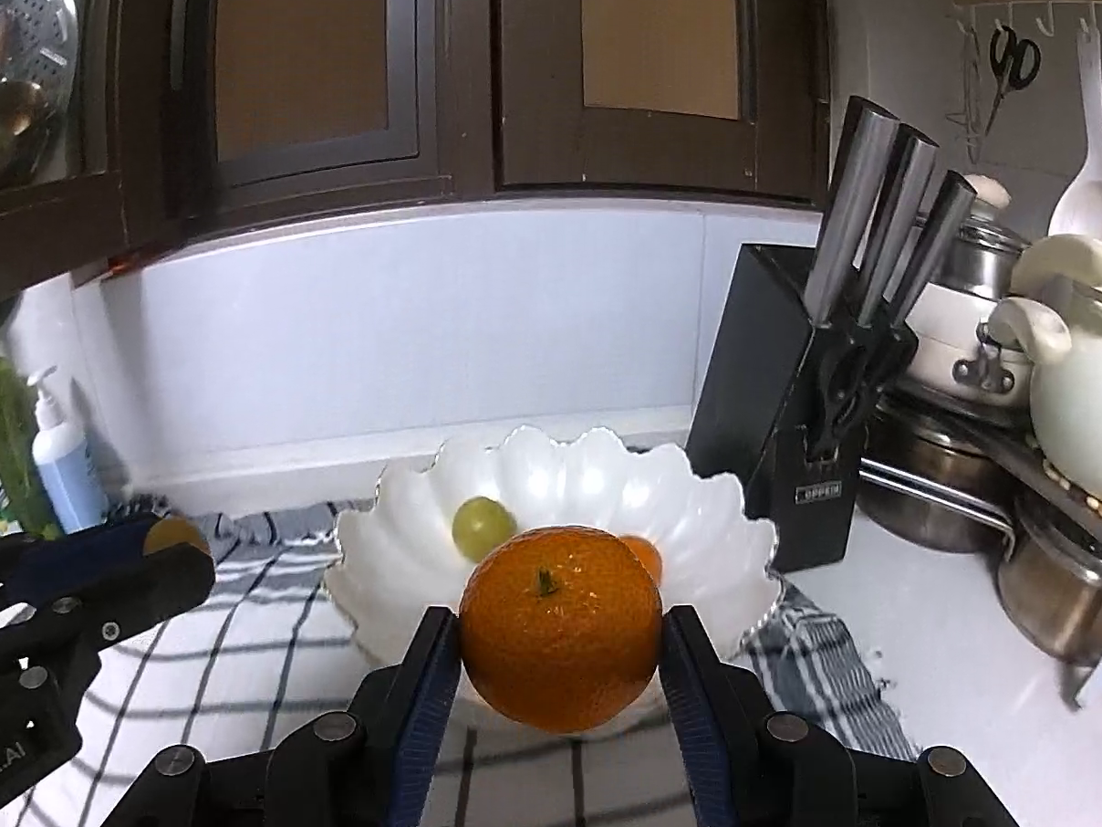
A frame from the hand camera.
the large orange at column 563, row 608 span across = 0.041 meters
